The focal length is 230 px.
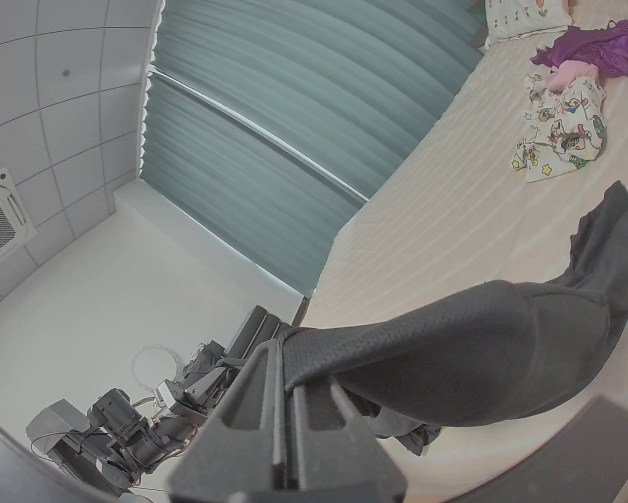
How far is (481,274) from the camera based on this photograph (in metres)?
0.43

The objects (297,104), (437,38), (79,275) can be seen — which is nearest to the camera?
(437,38)

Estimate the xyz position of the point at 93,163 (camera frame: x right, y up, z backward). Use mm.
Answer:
(-2384, 906, -1644)

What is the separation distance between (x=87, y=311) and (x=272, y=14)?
338.1 centimetres

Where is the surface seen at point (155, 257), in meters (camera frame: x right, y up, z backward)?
(-1.991, -0.118, -2.477)

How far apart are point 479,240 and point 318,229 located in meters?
1.85

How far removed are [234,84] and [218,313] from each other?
8.095 feet

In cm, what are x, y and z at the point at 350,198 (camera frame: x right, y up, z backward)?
(32.4, 45.4, -197.2)

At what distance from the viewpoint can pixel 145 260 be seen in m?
2.39

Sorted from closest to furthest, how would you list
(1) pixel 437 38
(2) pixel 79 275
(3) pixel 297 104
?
(1) pixel 437 38 → (3) pixel 297 104 → (2) pixel 79 275

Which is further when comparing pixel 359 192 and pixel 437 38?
pixel 359 192

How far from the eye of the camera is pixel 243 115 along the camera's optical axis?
1696mm

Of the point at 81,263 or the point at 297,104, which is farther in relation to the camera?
the point at 81,263

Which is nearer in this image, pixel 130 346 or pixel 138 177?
pixel 130 346

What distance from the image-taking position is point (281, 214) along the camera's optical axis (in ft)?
7.51

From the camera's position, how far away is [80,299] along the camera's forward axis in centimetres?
175.5

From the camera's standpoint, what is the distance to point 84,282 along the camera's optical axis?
1.85m

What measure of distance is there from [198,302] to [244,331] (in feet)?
2.27

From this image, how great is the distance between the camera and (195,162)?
2138 mm

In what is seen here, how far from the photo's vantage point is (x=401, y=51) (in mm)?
1150

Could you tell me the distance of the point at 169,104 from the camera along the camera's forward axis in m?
1.75

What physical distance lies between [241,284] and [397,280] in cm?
225.2

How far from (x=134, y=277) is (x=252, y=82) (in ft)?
8.23
